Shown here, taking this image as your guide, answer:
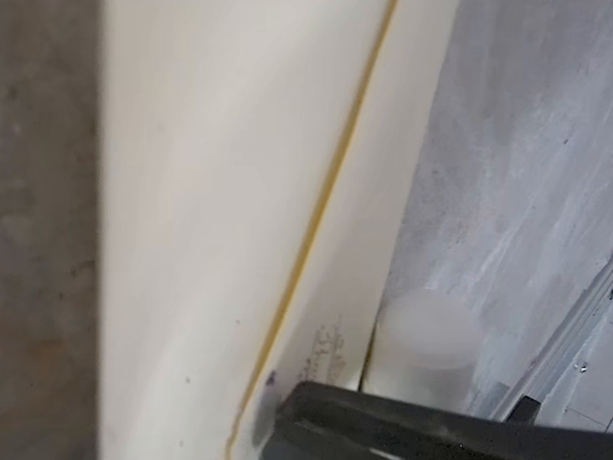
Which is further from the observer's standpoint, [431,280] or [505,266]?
[505,266]

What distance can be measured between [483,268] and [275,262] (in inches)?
6.01

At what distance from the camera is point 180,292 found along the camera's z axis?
0.09 meters

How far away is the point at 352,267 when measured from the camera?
138mm

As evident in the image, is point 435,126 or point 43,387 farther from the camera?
point 435,126

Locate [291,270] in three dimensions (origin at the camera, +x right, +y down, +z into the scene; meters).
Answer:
(-0.004, 0.007, 0.114)

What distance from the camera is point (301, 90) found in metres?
0.09

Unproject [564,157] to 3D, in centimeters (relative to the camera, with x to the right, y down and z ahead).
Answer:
(9.3, -2.6, 27.6)

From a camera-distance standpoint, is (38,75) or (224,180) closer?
(38,75)

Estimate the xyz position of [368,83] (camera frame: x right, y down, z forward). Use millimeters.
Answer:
(9, -24, 112)

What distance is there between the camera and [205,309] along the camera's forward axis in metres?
0.09

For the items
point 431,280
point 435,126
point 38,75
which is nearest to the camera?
point 38,75

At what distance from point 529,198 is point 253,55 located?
0.20 meters

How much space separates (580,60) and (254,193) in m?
0.17

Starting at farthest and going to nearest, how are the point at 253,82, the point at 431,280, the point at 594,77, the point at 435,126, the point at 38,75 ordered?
the point at 594,77 → the point at 431,280 → the point at 435,126 → the point at 253,82 → the point at 38,75

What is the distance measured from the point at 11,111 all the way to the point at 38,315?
0.03 metres

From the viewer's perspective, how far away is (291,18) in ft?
0.28

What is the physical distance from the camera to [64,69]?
5.6 centimetres

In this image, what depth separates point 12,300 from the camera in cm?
6.0

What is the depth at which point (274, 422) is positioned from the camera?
0.13m

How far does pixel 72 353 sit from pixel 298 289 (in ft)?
0.18

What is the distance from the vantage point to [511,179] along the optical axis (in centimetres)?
22.4

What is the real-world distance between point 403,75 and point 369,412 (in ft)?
0.20
